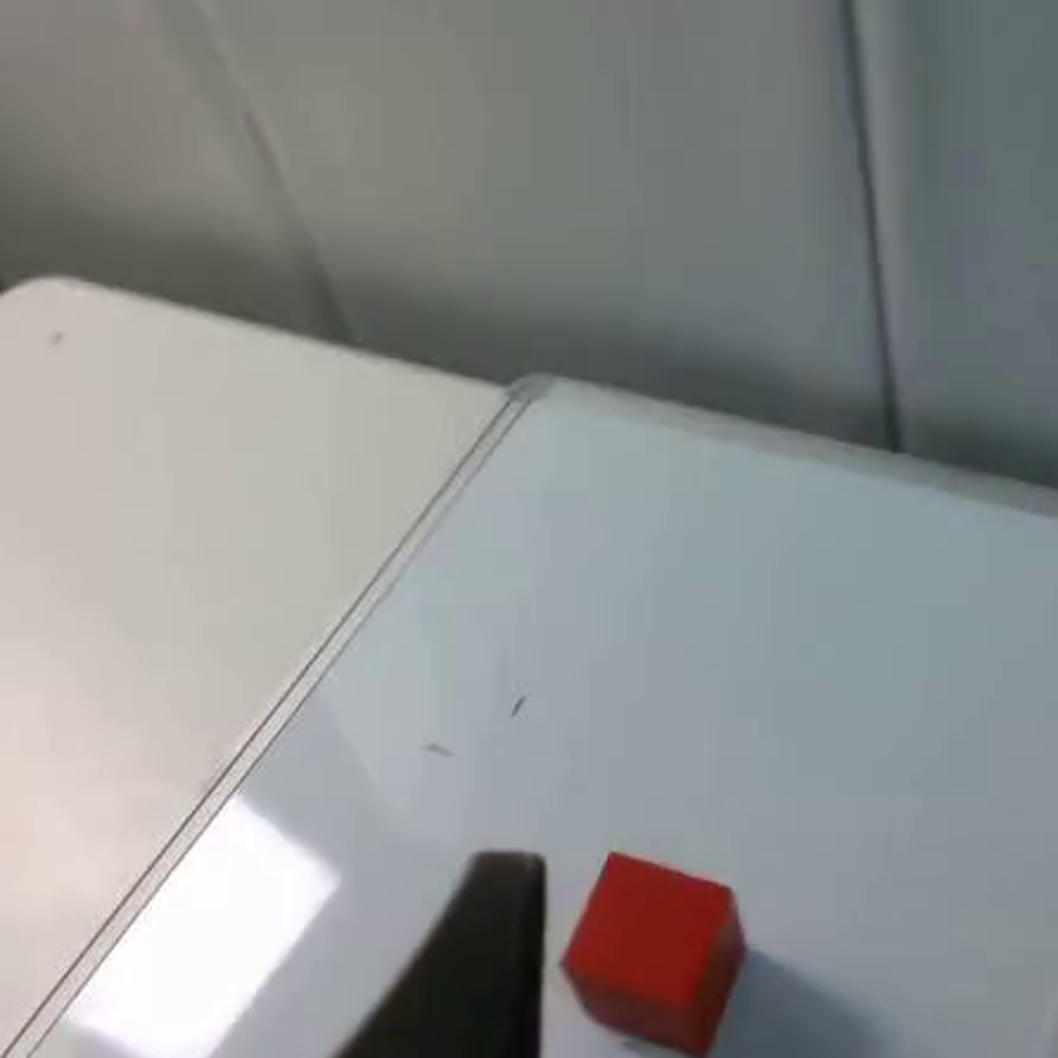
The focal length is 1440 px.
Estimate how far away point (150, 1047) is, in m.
0.594
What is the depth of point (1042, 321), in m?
0.645
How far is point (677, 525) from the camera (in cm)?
72.5
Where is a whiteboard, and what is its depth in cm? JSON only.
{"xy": [869, 689], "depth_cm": 63.4}
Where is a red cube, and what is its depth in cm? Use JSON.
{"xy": [651, 961], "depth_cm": 51.4}
